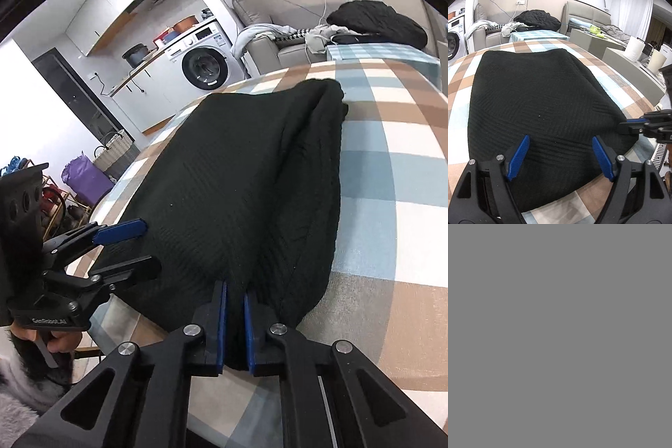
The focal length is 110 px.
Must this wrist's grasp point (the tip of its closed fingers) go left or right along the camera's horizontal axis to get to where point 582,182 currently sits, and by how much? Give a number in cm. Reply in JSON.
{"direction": "right", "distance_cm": 2.9}

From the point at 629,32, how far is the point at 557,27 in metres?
3.52

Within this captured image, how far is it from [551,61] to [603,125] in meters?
0.22

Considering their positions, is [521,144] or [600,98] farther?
[600,98]

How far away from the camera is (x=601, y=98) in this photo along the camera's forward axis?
0.593 feet

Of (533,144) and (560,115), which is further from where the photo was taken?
(560,115)

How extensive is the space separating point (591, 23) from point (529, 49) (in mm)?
3770

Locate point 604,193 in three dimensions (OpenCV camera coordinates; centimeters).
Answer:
(6.4, 12.0, 10.8)

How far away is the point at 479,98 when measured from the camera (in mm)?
158

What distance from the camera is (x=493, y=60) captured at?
230mm

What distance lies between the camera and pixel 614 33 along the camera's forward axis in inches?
82.38

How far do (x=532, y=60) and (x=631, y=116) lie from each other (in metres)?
0.30

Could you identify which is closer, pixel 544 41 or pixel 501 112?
pixel 501 112

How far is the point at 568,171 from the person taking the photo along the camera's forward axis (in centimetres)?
11.5

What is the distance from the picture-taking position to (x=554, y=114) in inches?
6.46

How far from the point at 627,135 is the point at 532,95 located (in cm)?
18.2

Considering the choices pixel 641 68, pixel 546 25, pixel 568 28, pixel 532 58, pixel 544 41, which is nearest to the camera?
pixel 532 58

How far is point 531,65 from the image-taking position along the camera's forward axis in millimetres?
249

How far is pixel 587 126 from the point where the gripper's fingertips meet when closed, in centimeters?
4.6

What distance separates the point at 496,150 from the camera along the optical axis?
0.12 m

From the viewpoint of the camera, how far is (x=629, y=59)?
1.311 feet

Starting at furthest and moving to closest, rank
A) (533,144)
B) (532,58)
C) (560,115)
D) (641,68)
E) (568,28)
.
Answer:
(568,28) → (641,68) → (532,58) → (560,115) → (533,144)

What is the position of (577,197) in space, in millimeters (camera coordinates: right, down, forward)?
(24, 114, 104)

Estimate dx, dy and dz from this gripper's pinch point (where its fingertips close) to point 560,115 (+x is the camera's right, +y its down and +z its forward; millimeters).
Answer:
(1, -25, 31)

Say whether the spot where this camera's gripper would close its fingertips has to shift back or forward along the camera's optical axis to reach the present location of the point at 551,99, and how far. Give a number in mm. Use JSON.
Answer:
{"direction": "forward", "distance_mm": 52}

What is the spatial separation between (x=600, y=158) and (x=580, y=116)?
0.09m

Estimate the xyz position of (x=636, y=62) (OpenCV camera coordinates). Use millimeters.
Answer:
(420, -264, 412)
